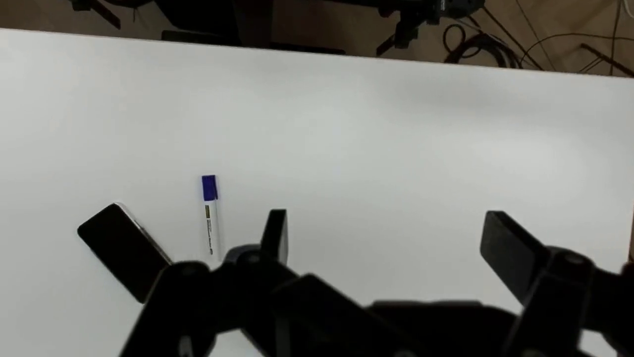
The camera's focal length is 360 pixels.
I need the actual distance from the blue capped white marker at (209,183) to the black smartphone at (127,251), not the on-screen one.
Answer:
Straight-line distance, the blue capped white marker at (209,183) to the black smartphone at (127,251): 0.153 m.
